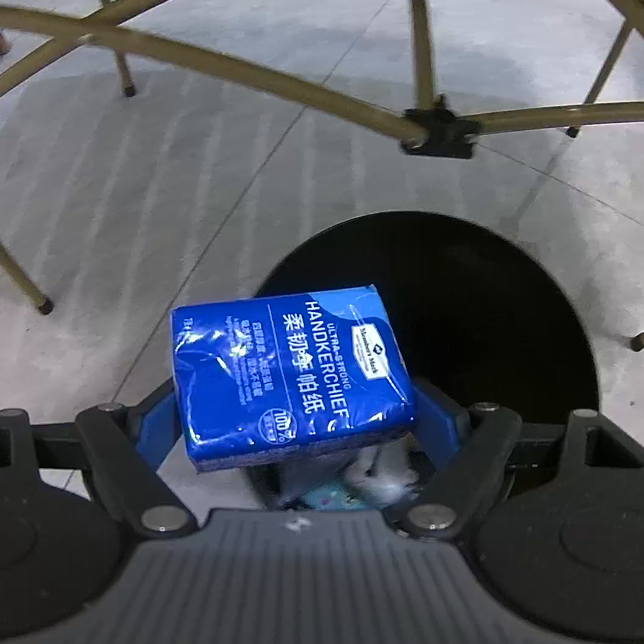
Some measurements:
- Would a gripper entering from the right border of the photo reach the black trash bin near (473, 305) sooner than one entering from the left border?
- Yes
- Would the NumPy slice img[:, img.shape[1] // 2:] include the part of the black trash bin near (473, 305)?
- Yes
